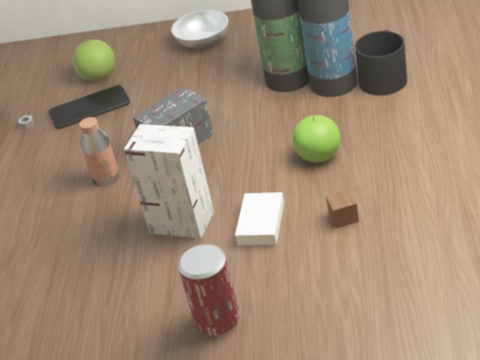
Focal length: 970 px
What's the distance to the surface at <46, 19> from the camera position?
Answer:
212 cm
The mug seen at <381, 68> — depth?
Answer:
172 cm
From the camera, how far is the box seen at <259, 219>?
Answer:
151 cm
Find out if the block seen at <342, 208> is farther than 70 cm from the camera
Write 1 for yes and 0 for no.
Answer:
1
Is the surface at <253, 210> less than 100 cm out from the lens? Write 1 for yes and 0 for no.
Answer:
0
I need to know: is the can seen at <209, 289> over 60 cm from the camera? Write 1 for yes and 0 for no.
Answer:
1
